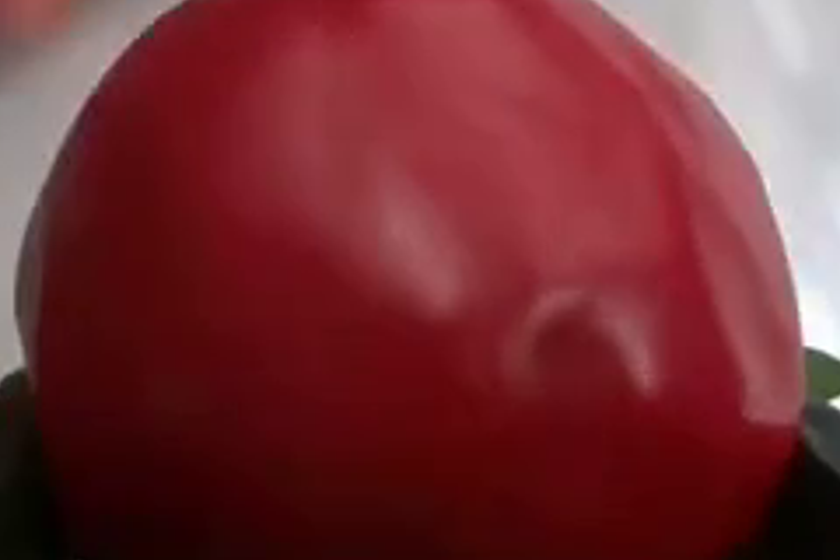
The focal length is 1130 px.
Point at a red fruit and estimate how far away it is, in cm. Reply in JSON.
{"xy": [411, 292], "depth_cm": 7.4}
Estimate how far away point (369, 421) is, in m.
0.074
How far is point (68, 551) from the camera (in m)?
0.094
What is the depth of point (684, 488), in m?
0.078
